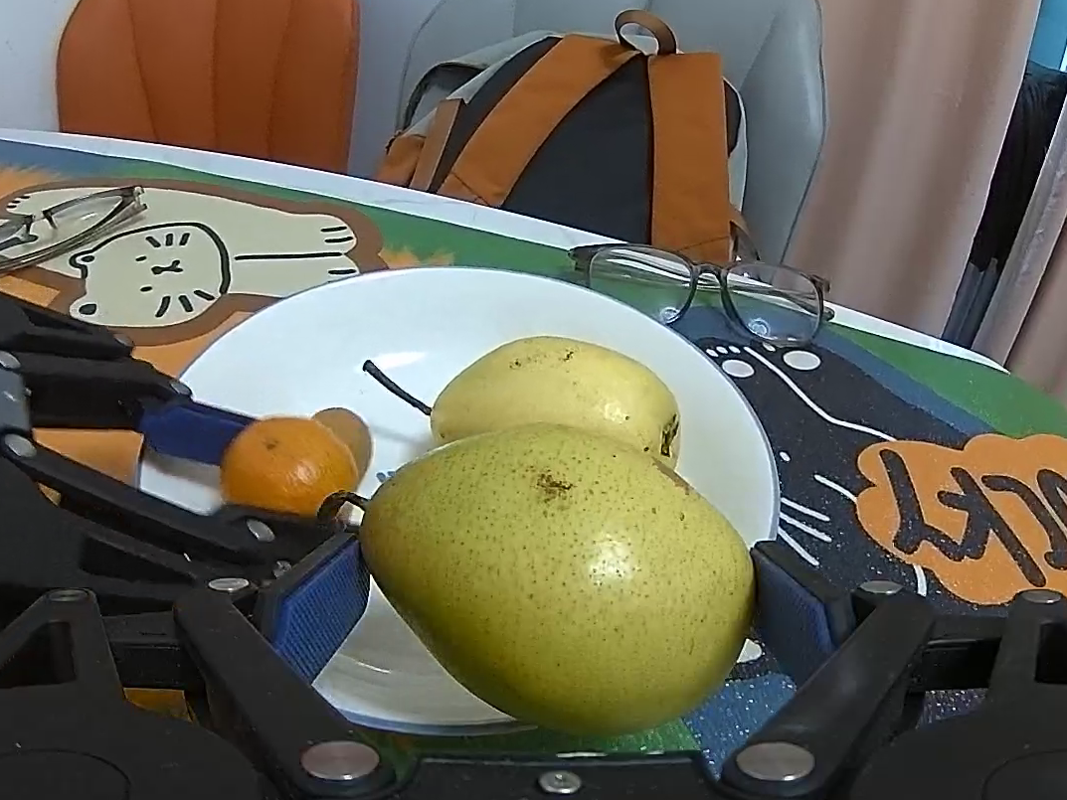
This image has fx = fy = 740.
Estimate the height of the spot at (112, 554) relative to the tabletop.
3.4 inches.

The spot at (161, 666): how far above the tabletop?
4.7 inches.

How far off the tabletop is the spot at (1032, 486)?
0.0 inches.

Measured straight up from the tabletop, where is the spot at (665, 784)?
5.5 inches.

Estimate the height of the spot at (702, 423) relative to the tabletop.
1.3 inches.

